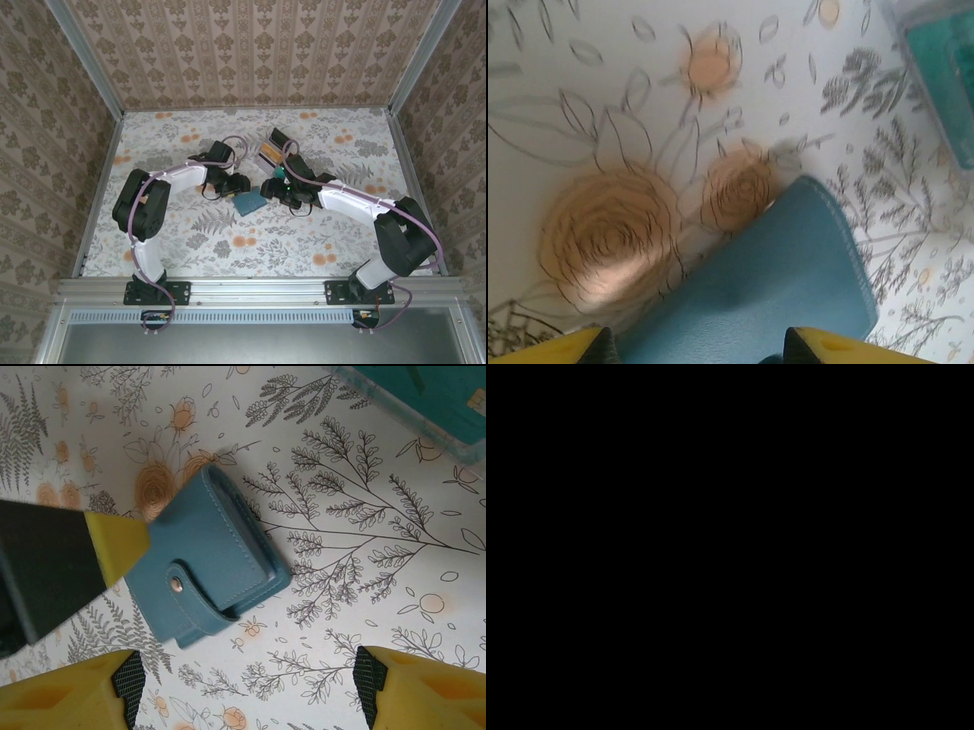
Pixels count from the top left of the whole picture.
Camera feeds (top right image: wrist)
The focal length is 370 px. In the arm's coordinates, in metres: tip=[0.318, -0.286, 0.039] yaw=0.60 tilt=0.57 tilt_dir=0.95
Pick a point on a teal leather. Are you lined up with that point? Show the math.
Teal leather: at (765, 293)
Spot straight below the gripper: (687, 332)
Error right in the image ≈ 0.025 m
Error up in the image ≈ 0.005 m
Image right, in the arm's axes = (cos(yaw), sin(yaw)) = (cos(0.60), sin(0.60)) = (0.825, 0.565)
Image up, in the arm's axes = (-sin(yaw), cos(yaw)) = (-0.565, 0.825)
Move = error right · image right + error up · image up = 0.025 · (0.825, 0.565) + 0.005 · (-0.565, 0.825) = (0.018, 0.018) m
New position = tip + move = (0.318, -0.286) + (0.018, 0.018) = (0.336, -0.268) m
Distance to move = √(0.018² + 0.018²) = 0.025 m
Lined up (within 0.02 m)? 0.025 ≥ 0.02, so no
